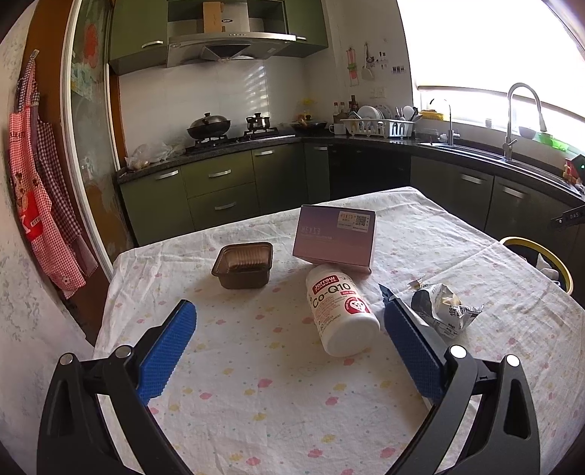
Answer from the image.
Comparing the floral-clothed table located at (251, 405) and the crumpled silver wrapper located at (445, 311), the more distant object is the crumpled silver wrapper.
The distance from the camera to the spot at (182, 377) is 15.4 cm.
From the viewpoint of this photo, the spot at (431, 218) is 38.5 cm away.
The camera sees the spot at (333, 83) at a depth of 164.4 cm.
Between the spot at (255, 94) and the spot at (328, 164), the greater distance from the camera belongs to the spot at (255, 94).
